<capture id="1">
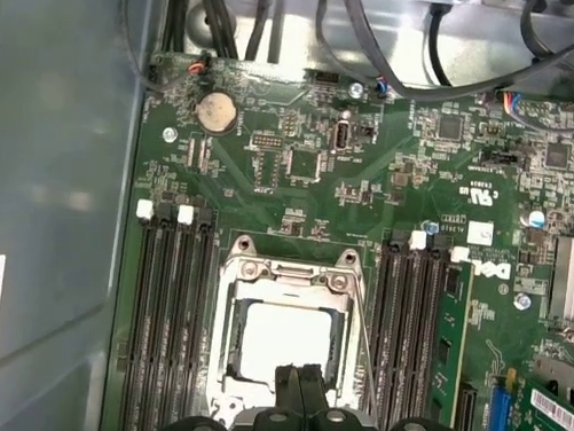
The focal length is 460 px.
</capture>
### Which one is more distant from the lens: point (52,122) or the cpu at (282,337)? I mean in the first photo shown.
cpu at (282,337)

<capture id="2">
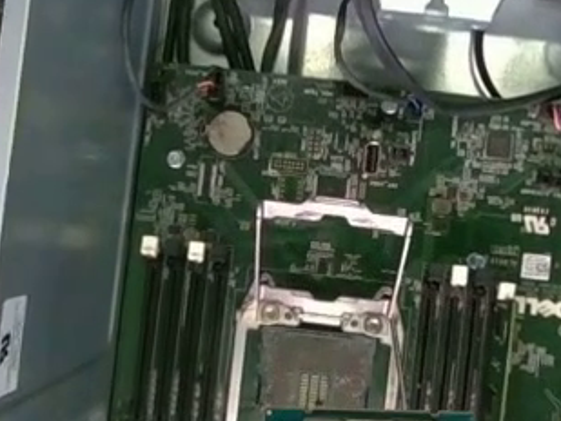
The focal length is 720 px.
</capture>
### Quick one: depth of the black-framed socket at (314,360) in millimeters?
324

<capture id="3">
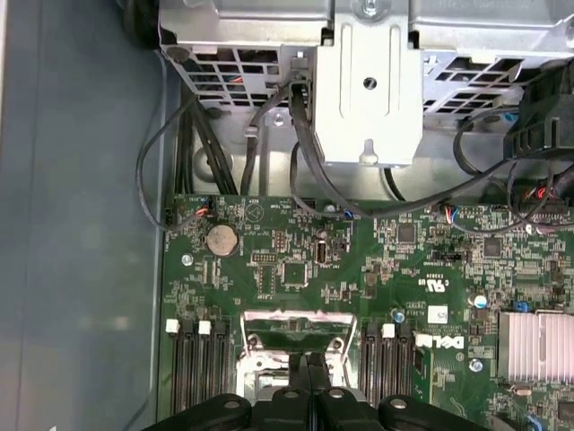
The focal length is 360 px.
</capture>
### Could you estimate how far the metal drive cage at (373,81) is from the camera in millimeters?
161

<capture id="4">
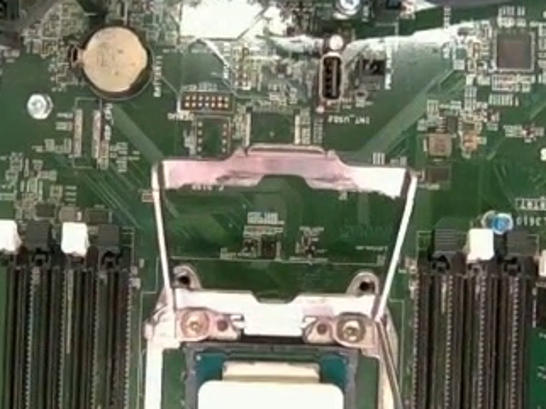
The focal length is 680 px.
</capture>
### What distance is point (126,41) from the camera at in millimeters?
202

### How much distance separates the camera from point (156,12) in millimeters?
208

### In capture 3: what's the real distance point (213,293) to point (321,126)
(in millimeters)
136

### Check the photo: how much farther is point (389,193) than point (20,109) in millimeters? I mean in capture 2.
137

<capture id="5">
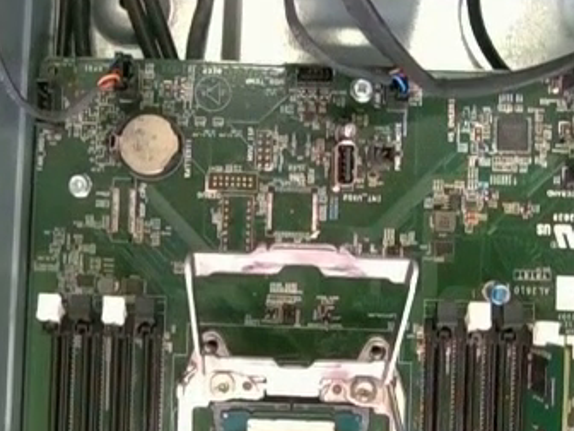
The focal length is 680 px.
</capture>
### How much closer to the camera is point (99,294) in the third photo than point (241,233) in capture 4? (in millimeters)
40

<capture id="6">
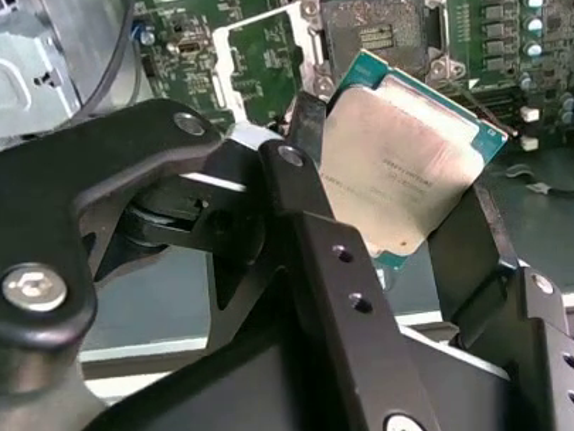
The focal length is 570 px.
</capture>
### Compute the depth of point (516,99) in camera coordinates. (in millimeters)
337

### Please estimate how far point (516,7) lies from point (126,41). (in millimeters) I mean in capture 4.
121

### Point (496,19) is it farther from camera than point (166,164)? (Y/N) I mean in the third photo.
N

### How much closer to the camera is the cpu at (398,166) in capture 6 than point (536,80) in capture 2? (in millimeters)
195

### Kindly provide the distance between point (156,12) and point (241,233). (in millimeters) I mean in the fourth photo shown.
73

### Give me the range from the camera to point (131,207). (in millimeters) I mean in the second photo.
332

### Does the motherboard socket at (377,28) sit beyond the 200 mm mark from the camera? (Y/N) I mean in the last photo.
Y

